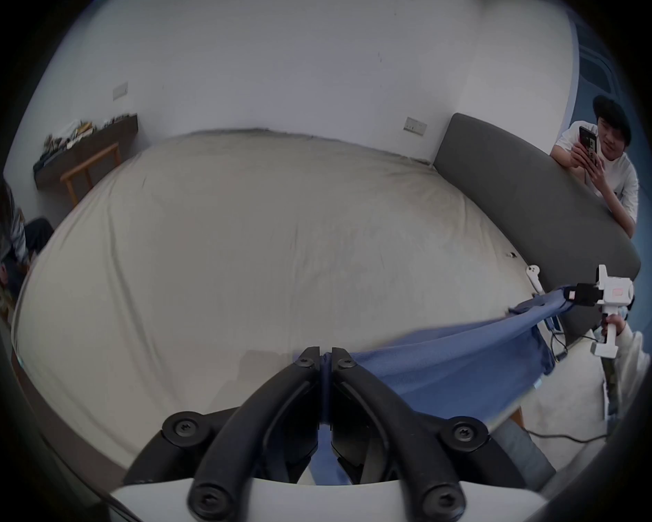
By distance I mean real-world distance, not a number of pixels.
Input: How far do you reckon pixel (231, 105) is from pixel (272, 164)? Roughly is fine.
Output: 75 cm.
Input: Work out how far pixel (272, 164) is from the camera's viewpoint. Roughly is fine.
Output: 66 cm.
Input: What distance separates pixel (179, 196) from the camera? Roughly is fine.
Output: 44 cm.
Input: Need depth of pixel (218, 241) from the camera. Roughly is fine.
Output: 35 cm.
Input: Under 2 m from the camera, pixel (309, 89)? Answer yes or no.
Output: Yes.
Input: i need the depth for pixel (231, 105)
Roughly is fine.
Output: 88 cm.
